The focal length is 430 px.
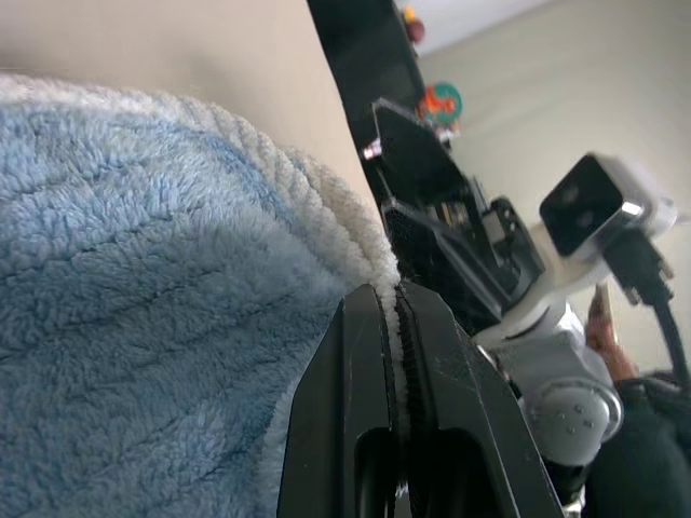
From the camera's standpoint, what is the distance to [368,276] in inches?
3.70

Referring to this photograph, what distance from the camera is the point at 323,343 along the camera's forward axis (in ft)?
0.24

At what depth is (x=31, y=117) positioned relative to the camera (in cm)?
7.8

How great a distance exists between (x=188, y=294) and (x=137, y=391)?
0.075ft

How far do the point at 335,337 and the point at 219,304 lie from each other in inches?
1.48

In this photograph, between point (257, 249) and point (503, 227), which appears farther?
point (503, 227)

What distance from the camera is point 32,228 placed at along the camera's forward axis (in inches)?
2.97

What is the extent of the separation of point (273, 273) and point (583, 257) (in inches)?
6.28

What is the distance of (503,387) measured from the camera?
0.215ft

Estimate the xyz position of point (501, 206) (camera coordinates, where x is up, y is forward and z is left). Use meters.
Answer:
(0.026, 0.208, -0.076)

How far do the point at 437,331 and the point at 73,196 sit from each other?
0.07 m

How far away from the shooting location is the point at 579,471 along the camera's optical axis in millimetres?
264

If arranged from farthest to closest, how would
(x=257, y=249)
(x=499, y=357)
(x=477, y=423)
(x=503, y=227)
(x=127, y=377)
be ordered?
(x=499, y=357) > (x=503, y=227) > (x=257, y=249) > (x=127, y=377) > (x=477, y=423)

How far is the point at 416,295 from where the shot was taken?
0.09 m

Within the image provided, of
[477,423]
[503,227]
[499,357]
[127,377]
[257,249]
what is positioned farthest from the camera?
[499,357]

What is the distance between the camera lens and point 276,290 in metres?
0.11

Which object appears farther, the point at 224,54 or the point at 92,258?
the point at 224,54

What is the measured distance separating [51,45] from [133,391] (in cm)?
13.7

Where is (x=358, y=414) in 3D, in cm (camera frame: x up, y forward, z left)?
(-2.2, 6.0, -0.2)

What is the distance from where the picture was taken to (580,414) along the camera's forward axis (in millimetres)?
257

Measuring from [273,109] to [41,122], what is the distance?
0.921 ft

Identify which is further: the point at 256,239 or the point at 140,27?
the point at 140,27

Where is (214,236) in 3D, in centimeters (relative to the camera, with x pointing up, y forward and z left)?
(0.6, 10.2, 3.2)
